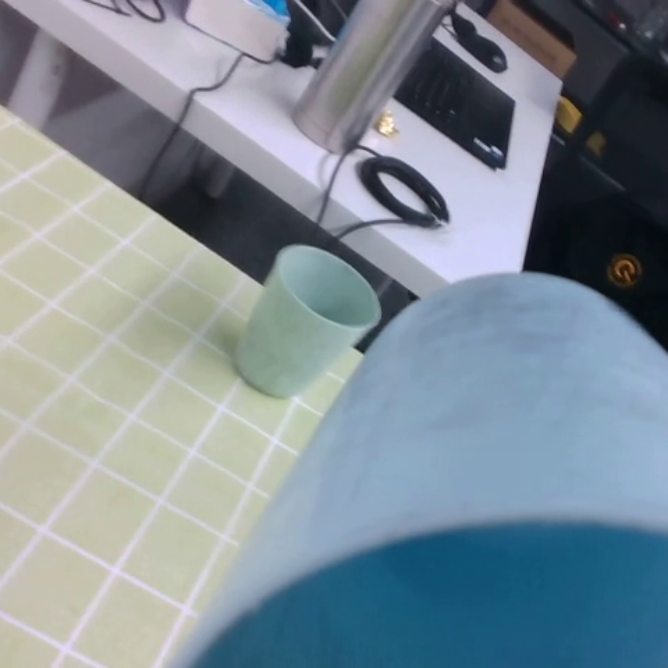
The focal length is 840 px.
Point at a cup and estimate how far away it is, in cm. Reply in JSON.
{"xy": [301, 347], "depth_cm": 60.6}
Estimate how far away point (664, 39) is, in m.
3.458
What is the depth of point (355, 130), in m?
1.083
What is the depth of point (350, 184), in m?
1.039
